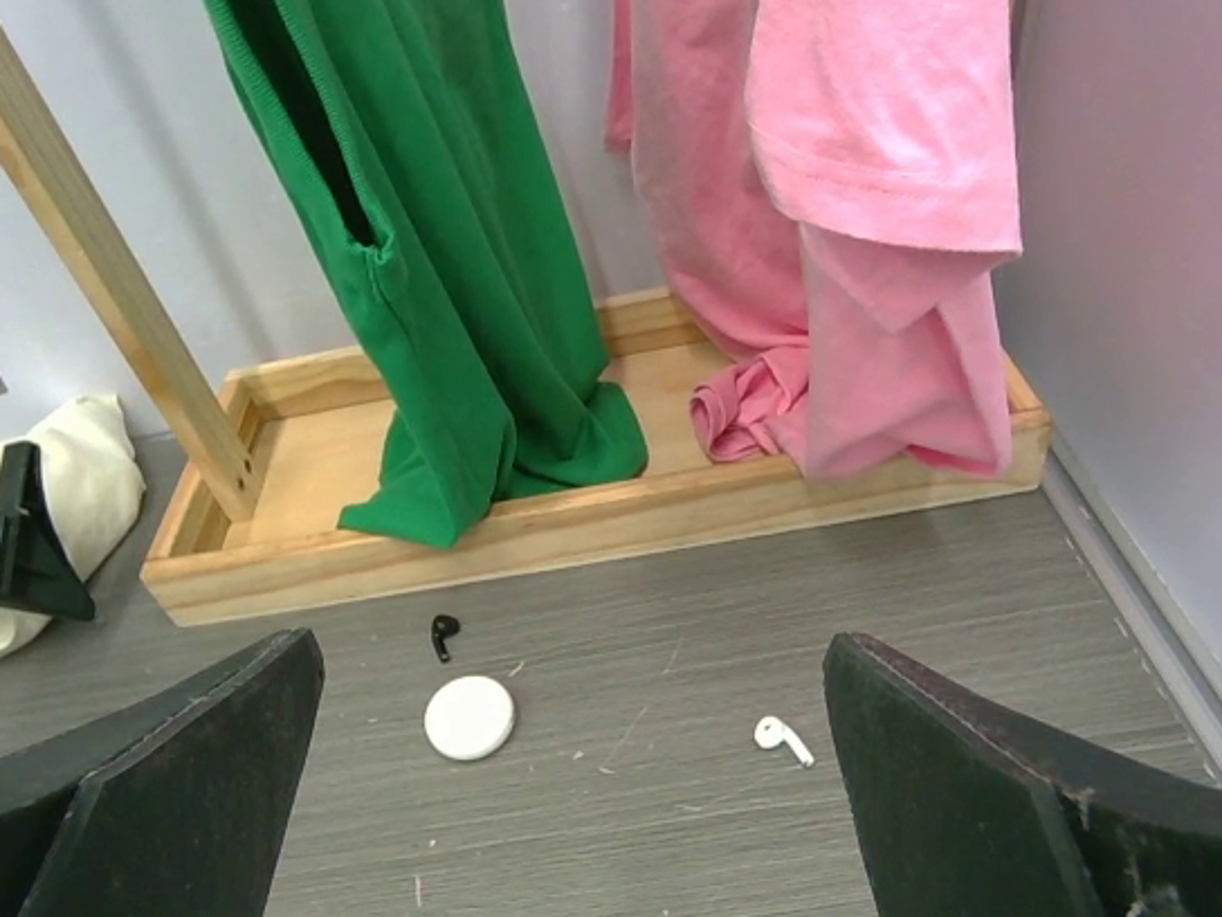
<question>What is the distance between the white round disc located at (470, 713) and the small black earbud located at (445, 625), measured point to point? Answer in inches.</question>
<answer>3.0 in.</answer>
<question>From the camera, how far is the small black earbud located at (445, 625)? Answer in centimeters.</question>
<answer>54.2 cm.</answer>
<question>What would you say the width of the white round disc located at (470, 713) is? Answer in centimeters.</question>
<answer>5.0 cm.</answer>
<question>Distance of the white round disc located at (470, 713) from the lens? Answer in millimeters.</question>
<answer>482 mm.</answer>
